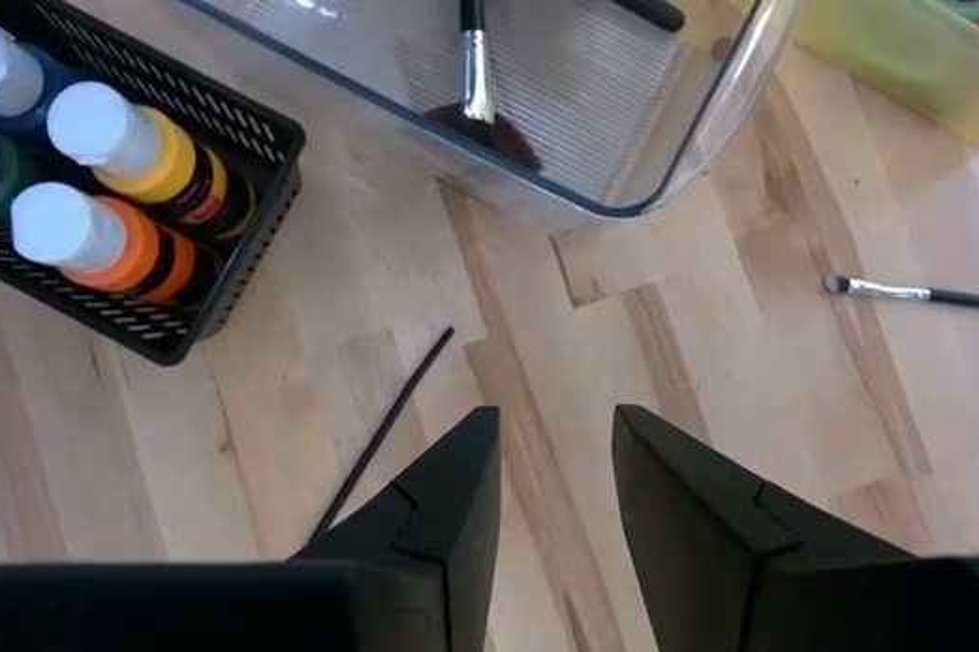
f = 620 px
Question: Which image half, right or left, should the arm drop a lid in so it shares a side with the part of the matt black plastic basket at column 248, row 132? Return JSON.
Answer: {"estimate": "left"}

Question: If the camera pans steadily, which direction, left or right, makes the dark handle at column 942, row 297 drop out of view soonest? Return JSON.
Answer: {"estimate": "left"}

